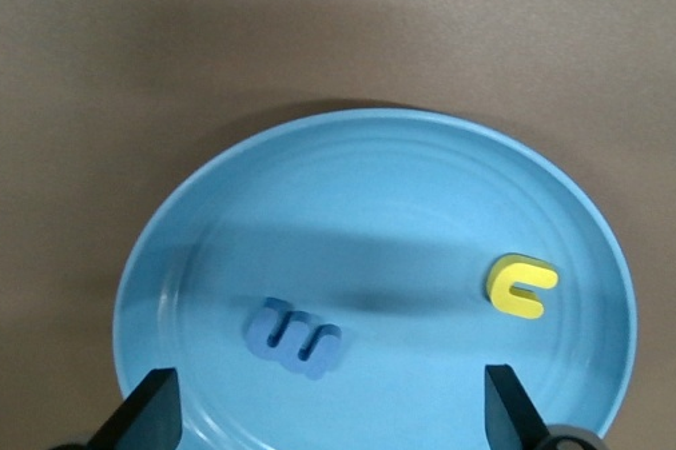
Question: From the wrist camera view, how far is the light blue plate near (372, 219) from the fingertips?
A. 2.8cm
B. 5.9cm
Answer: B. 5.9cm

